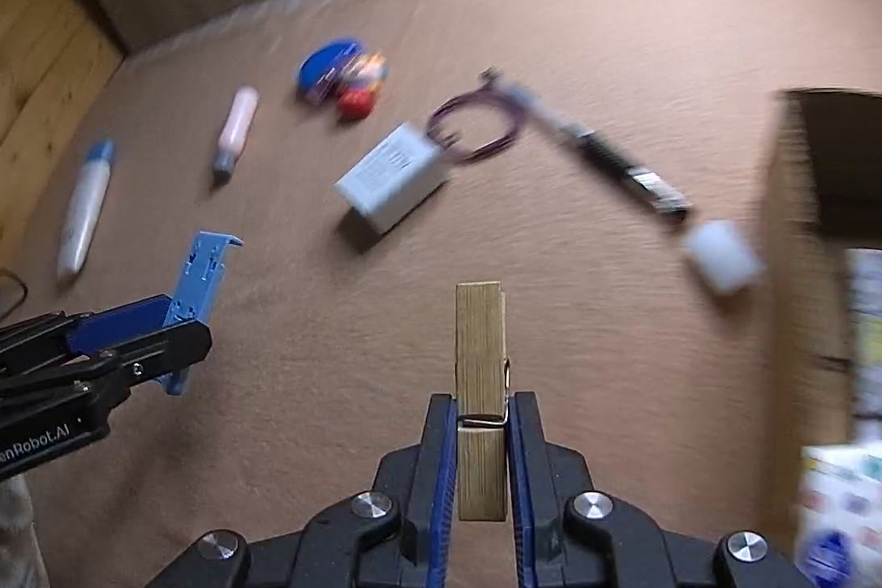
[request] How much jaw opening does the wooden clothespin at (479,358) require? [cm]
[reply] 1.2 centimeters.
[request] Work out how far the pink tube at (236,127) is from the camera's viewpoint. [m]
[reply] 0.313 meters.
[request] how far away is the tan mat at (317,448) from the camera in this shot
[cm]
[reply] 21.2 centimeters.
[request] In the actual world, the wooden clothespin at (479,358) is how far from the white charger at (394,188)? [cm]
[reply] 13.6 centimeters.
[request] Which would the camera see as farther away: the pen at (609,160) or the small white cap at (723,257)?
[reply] The pen.
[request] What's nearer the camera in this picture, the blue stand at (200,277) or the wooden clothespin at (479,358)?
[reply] The wooden clothespin.
